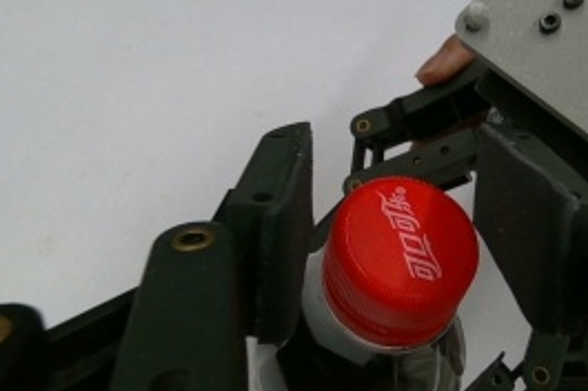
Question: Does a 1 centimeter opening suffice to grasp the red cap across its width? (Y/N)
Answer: N

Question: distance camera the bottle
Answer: approx. 11.1 centimeters

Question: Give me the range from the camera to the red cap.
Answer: approx. 9.6 centimeters

